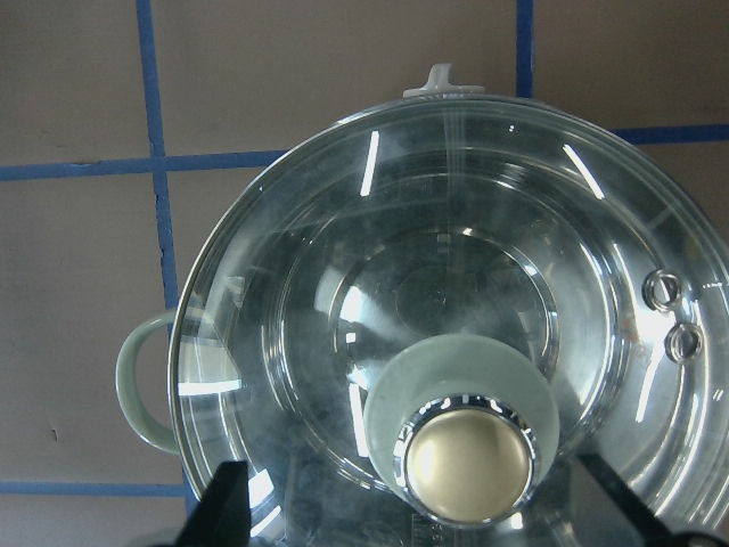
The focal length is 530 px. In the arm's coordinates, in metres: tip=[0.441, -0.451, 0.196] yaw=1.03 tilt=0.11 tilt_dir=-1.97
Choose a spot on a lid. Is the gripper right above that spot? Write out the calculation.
Lid: at (399, 233)
Spot straight below the gripper: (407, 467)
Offset right in the picture ≈ -0.007 m
Offset up in the picture ≈ 0.067 m
Picture right, in the arm's axes = (cos(yaw), sin(yaw)) = (cos(1.03), sin(1.03)) = (0.515, 0.857)
Picture up, in the arm's axes = (-sin(yaw), cos(yaw)) = (-0.857, 0.515)
Move = offset right × picture right + offset up × picture up = -0.007 × (0.515, 0.857) + 0.067 × (-0.857, 0.515) = (-0.061, 0.029) m
New position = tip + move = (0.441, -0.451) + (-0.061, 0.029) = (0.380, -0.422) m
Length of the move = √((-0.061)² + 0.029²) = 0.068 m
Lined up (within 0.02 m)? 0.068 ≥ 0.02, so no
